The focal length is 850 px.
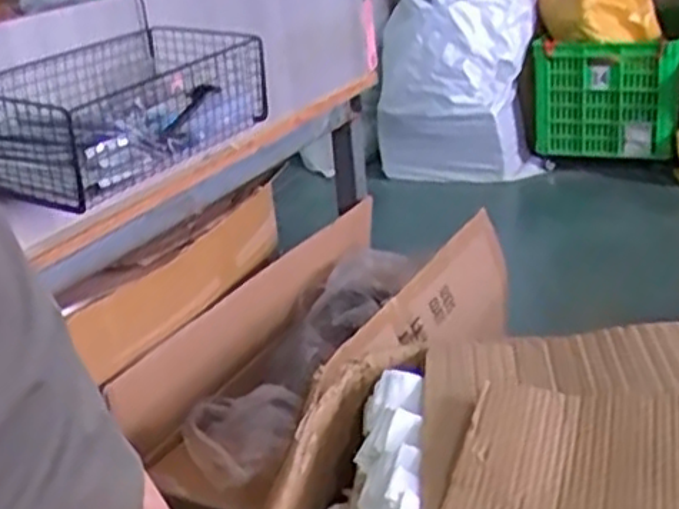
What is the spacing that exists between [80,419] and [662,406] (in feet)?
1.76

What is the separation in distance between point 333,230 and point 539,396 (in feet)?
2.20

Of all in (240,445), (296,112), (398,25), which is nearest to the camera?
(240,445)

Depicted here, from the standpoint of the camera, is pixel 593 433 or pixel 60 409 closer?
pixel 60 409

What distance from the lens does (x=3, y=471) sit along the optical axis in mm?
261

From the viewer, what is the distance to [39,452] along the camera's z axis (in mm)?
273

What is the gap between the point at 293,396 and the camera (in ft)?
3.37

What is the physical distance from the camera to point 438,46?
2526mm

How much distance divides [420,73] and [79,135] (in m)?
2.13

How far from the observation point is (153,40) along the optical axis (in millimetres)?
892

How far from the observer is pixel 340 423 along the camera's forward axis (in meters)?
0.82

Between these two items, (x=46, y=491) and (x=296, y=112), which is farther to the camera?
(x=296, y=112)

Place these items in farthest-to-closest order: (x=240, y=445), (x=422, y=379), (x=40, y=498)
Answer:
(x=240, y=445)
(x=422, y=379)
(x=40, y=498)

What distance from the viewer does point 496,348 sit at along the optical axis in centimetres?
79.6

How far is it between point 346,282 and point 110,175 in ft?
2.07

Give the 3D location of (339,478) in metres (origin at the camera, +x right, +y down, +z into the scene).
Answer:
(0.000, 0.213, 0.809)

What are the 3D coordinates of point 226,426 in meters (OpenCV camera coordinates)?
(-0.133, 0.202, 0.995)

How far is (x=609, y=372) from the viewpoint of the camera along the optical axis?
0.74 m

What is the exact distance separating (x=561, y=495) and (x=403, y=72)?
2.20 metres

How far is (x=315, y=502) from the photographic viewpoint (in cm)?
77.1

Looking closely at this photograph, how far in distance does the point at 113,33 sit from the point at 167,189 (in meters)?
0.18

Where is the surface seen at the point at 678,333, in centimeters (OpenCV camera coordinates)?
(30.0, 7.0, 76.1)

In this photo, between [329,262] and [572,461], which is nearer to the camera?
[572,461]
